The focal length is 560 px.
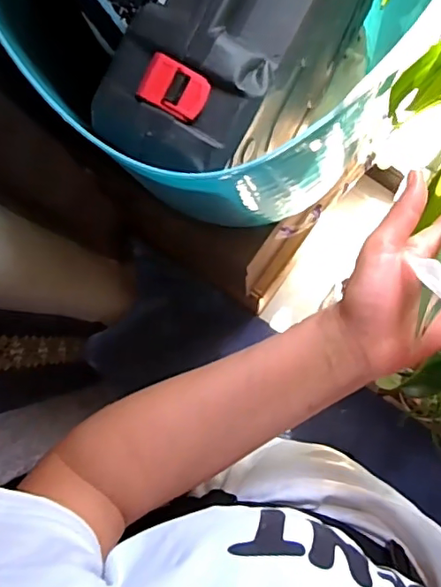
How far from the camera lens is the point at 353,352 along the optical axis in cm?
32.8

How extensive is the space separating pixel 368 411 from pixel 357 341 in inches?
40.22

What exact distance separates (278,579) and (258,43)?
0.42m

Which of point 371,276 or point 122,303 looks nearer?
point 371,276

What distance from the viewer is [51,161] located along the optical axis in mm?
737

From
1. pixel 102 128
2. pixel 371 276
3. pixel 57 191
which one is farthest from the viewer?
pixel 57 191

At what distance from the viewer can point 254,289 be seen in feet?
3.43

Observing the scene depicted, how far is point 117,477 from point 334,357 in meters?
0.15

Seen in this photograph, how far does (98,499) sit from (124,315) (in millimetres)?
960

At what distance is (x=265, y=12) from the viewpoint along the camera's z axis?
48.7 centimetres

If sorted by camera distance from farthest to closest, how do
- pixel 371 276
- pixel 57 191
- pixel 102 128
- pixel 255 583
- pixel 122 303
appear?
pixel 122 303 > pixel 57 191 > pixel 102 128 > pixel 371 276 > pixel 255 583

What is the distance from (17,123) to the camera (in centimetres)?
63.6

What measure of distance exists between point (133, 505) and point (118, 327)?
0.98 metres

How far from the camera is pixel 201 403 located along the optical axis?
339mm

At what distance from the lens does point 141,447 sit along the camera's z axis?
33.1 cm

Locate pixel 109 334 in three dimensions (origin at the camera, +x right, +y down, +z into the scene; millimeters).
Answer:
(-252, 100, 1317)

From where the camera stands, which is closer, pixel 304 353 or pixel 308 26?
pixel 304 353

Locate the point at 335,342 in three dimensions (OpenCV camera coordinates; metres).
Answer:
(0.071, 0.031, 0.332)

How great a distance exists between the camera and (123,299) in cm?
124.1

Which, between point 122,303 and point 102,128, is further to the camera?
point 122,303

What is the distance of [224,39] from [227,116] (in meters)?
0.06

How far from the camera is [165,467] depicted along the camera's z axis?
342 mm

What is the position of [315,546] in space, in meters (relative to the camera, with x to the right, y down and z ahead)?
(0.045, 0.120, 0.253)
